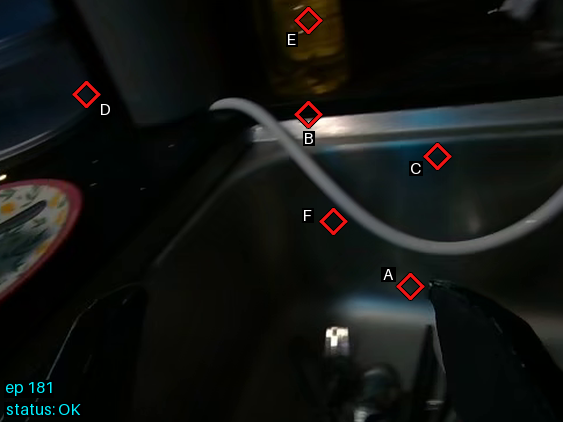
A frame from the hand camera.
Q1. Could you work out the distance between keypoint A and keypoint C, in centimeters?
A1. 12.8 cm

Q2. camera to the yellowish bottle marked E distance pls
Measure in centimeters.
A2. 41.1 cm

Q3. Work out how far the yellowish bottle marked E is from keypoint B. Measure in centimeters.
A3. 7.9 cm

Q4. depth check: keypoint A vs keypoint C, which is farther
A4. keypoint A

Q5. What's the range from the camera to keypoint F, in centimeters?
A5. 41.7 cm

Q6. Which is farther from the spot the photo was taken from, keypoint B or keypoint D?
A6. keypoint D

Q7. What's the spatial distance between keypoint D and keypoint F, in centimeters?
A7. 33.4 cm

